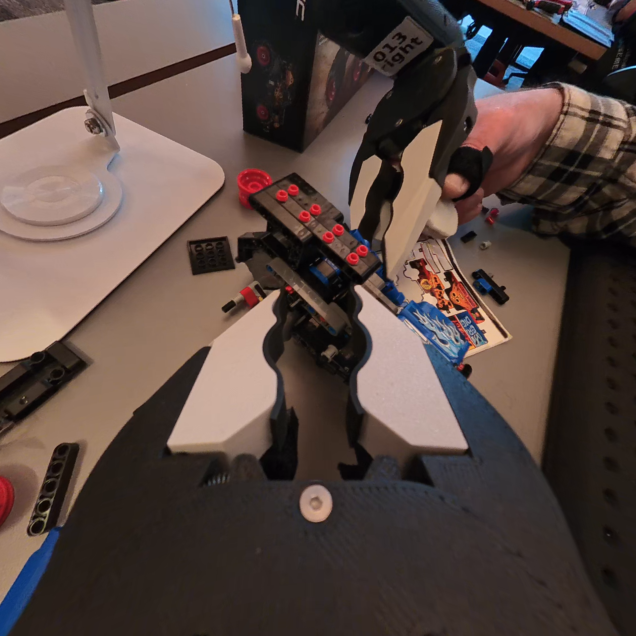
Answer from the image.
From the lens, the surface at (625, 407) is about 0.199 m away.
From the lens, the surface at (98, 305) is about 0.182 m away.
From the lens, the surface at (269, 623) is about 0.037 m away.
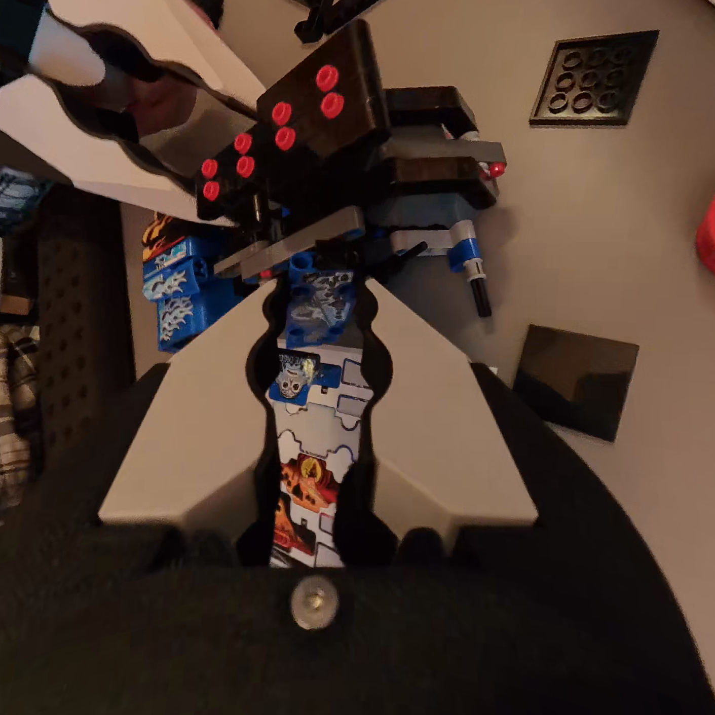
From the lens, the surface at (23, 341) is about 0.324 m away.
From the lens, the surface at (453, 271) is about 0.155 m away.
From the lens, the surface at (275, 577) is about 0.054 m away.
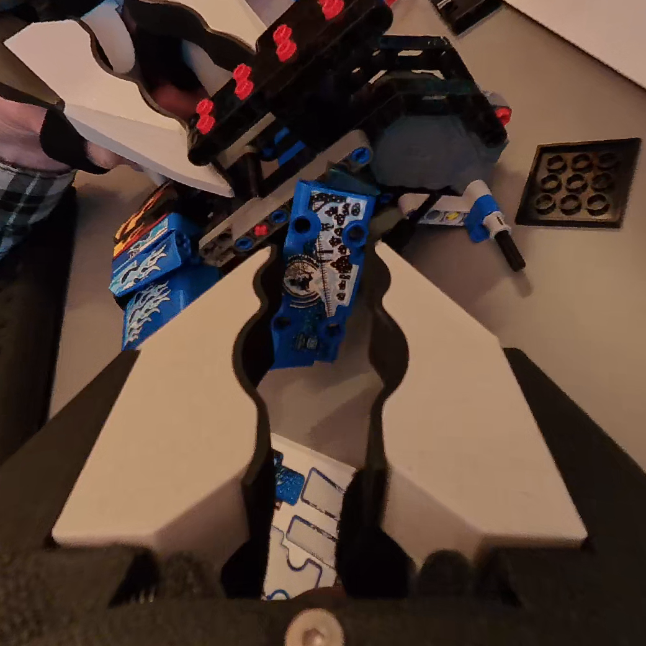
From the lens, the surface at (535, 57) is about 0.197 m away.
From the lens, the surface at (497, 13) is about 0.218 m away.
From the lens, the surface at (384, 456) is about 0.074 m away.
